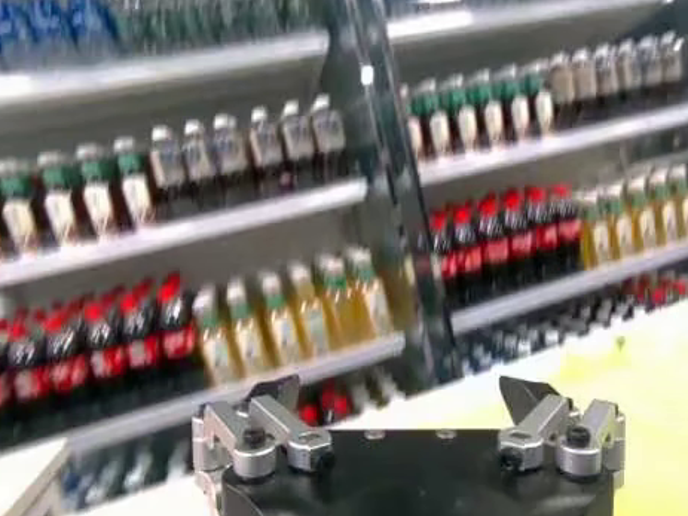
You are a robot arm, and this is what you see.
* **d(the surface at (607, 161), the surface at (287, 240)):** 83.2 centimeters
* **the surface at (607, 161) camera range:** 121.6 centimeters
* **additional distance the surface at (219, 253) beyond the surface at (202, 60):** 15.6 centimeters
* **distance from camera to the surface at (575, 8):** 99.1 centimeters
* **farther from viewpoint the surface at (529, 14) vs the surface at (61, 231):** the surface at (529, 14)
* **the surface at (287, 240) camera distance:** 109.5 centimeters
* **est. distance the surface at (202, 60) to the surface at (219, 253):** 38.4 centimeters
